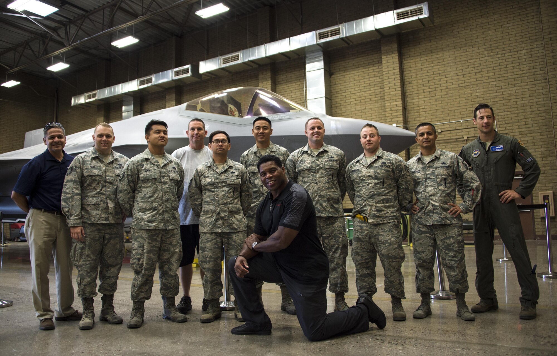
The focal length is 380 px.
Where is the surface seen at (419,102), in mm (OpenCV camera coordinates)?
(4933, -2640, 13281)

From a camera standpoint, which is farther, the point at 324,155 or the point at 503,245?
the point at 503,245

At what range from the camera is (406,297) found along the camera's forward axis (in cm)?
437

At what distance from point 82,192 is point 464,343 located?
3.44 m

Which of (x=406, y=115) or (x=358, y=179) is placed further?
(x=406, y=115)

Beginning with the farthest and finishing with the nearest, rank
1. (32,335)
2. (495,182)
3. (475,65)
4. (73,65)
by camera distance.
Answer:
1. (73,65)
2. (475,65)
3. (495,182)
4. (32,335)

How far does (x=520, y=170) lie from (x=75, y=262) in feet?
42.7

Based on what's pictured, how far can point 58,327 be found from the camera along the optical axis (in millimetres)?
3410

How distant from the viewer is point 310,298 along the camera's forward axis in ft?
9.16

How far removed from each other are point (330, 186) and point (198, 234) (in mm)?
1617

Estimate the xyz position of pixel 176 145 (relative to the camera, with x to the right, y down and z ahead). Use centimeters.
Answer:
(-173, -55, 644)

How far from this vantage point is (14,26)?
17.0 meters

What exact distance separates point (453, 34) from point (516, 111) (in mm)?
3277

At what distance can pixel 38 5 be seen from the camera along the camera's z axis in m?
12.4

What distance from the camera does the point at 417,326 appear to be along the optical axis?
124 inches

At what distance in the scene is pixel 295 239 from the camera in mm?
2943

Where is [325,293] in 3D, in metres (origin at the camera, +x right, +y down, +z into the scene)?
(0.36, 0.90, 2.93)

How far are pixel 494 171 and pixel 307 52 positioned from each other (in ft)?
38.7

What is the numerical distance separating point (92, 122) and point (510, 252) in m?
21.5

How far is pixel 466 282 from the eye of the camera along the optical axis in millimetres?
3467

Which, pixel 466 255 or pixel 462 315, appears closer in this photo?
pixel 462 315

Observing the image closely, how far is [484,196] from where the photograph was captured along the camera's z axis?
3.74 metres

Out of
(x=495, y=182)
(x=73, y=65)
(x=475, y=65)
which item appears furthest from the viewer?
(x=73, y=65)
